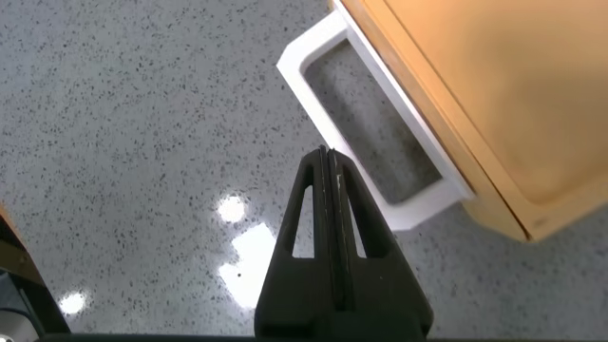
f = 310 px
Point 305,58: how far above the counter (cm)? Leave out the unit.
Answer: 4.2
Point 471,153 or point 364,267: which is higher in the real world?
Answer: point 364,267
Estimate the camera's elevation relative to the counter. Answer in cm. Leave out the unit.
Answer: 24.5
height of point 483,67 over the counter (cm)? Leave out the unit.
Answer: 7.5
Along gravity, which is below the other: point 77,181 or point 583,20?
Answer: point 77,181
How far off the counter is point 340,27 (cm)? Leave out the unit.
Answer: 4.4
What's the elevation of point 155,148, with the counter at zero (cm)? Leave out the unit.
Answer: 0.0
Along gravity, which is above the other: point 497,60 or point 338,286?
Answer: point 338,286
